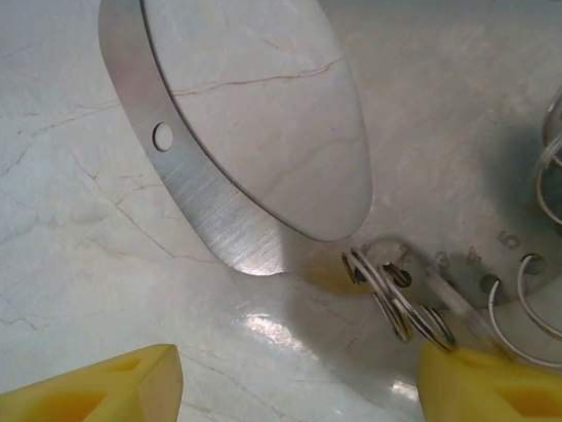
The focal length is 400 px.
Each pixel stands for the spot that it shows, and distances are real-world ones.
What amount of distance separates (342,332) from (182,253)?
0.06 metres

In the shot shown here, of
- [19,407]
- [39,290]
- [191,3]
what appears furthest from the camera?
[39,290]

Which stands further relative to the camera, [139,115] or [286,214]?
[139,115]

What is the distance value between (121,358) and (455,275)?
0.07 meters

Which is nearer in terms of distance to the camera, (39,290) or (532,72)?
(532,72)

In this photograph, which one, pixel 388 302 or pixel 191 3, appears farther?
pixel 191 3

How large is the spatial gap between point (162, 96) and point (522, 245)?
0.352 feet

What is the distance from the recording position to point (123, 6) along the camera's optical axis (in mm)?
133

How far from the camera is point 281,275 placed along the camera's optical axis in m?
0.11

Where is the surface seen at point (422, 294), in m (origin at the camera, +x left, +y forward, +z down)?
(-0.033, 0.092, 0.019)

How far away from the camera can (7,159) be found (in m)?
0.17

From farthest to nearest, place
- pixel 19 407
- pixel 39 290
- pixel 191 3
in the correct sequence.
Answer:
1. pixel 39 290
2. pixel 191 3
3. pixel 19 407

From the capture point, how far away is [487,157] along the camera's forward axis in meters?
0.08

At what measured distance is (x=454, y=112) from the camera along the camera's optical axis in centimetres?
8.6

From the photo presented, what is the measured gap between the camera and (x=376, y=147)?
3.74 inches

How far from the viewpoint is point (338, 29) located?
0.321 ft

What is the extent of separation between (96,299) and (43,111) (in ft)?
0.25

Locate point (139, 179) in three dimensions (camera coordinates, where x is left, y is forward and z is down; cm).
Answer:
(4.7, 13.4, -1.1)

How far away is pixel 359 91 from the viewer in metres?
0.10

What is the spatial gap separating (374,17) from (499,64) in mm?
30

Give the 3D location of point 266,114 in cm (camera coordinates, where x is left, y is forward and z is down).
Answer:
(0.4, 10.9, -2.6)

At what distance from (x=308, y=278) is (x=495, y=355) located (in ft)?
0.15

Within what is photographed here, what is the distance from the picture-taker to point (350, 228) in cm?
10.0
